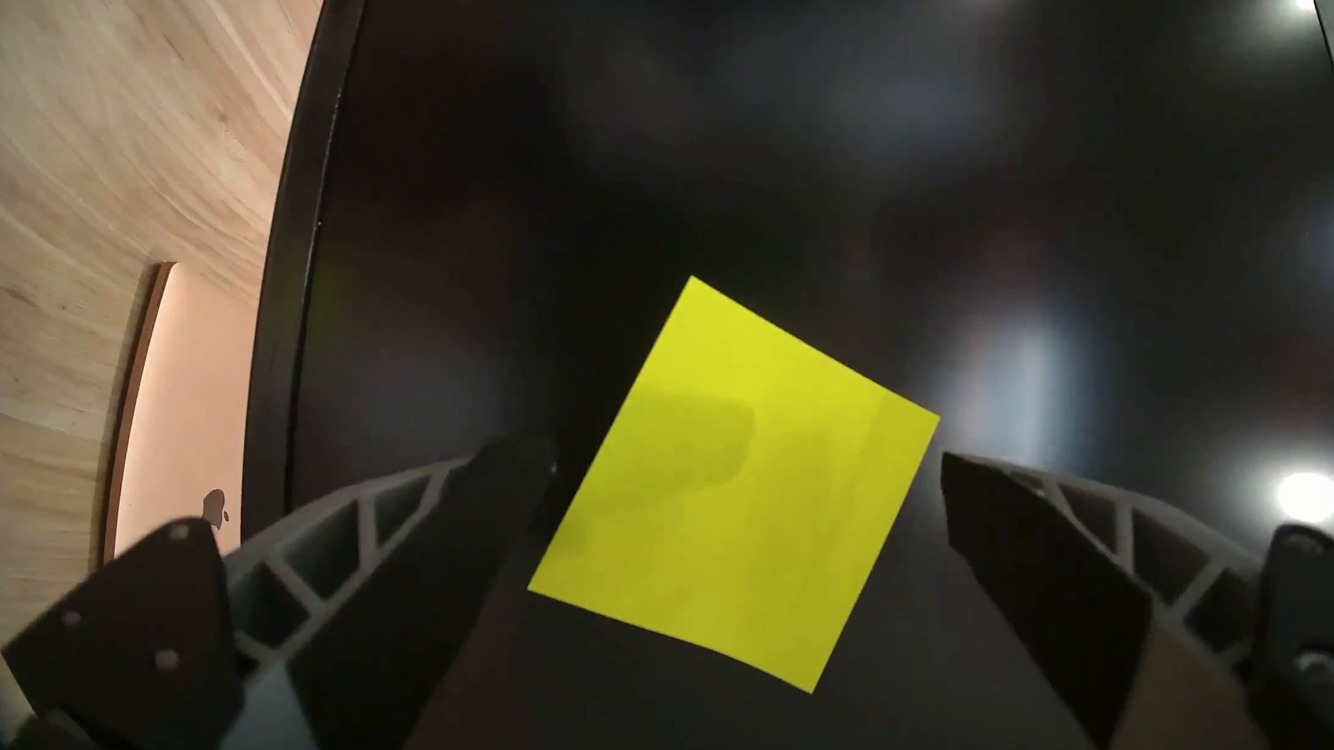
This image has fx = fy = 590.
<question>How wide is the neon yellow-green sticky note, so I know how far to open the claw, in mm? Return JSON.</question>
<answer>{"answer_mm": 74}</answer>
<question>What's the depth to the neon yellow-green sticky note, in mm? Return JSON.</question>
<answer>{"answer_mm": 145}</answer>
